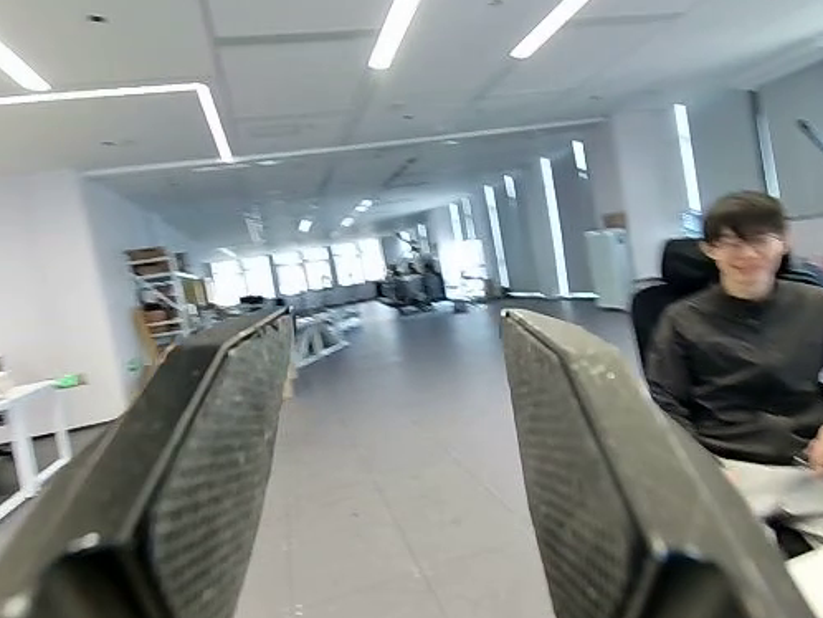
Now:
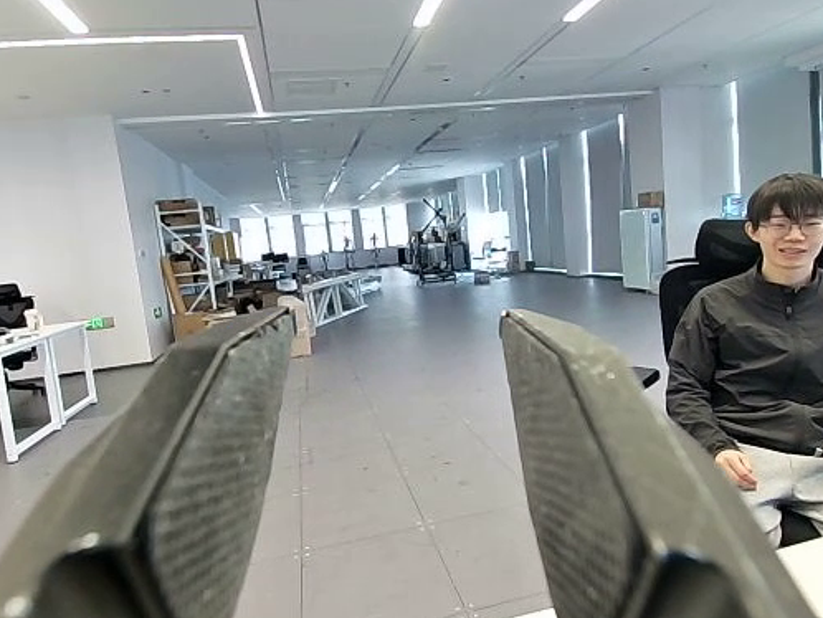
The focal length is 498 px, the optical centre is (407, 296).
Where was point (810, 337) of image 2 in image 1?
[778, 349]
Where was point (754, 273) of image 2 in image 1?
[717, 290]
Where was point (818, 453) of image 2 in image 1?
[799, 463]
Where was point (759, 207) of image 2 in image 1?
[712, 227]
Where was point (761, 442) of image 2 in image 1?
[743, 456]
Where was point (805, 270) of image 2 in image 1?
[763, 284]
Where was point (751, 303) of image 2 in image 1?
[717, 318]
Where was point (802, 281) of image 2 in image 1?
[762, 295]
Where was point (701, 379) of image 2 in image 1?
[679, 397]
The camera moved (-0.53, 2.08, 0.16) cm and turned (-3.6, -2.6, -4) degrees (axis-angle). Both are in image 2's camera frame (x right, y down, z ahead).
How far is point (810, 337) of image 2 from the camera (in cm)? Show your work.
Match in image 1: (778, 349)
Lens distortion: small
Corrected for the turn = (778, 349) rotated by (3.6, 2.6, 4) degrees = (808, 346)
Disparity in y = 346 − 337 = 9 px, too small to triangulate
Estimated depth ≈ 113.7 cm
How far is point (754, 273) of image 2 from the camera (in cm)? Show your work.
Match in image 1: (717, 290)
Lens distortion: small
Corrected for the turn = (717, 290) rotated by (3.6, 2.6, 4) degrees = (750, 281)
Disparity in y = 281 − 273 = 8 px, too small to triangulate
Estimated depth ≈ 123.0 cm
